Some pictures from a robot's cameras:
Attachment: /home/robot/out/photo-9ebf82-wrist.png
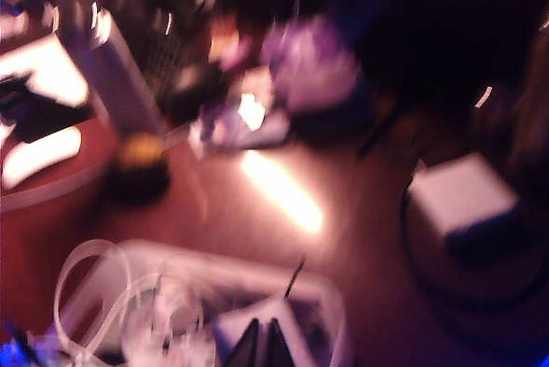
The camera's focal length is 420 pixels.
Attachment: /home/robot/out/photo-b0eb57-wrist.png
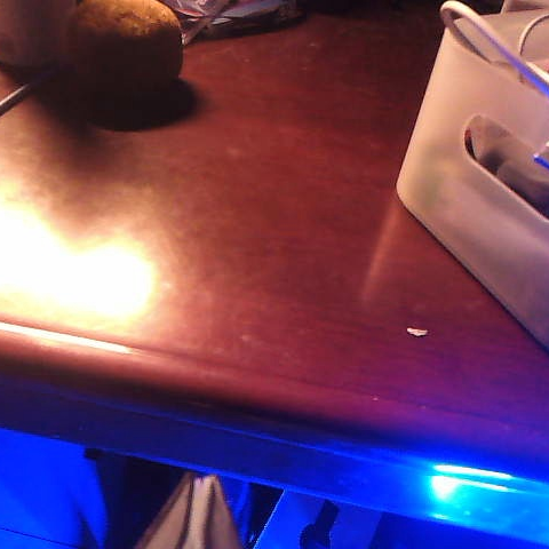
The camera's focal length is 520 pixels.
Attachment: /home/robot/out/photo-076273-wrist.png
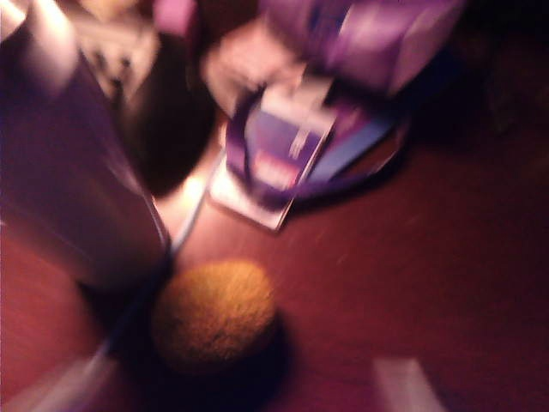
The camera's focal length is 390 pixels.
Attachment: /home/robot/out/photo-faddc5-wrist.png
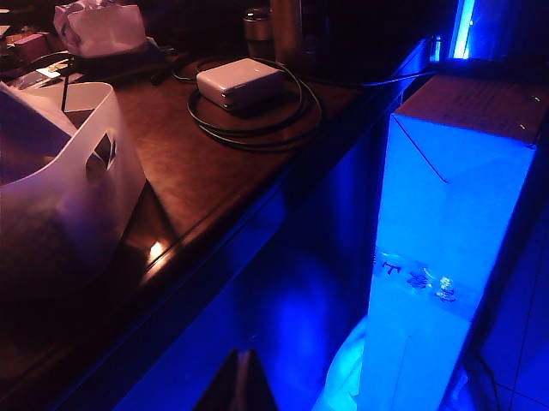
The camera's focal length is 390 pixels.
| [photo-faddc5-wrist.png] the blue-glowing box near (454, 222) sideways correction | right by 16.8 cm |
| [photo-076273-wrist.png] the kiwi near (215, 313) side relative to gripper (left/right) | left |
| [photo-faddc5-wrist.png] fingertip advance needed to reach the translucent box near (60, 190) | 12.4 cm |
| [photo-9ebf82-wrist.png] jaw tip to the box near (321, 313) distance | 25.1 cm |
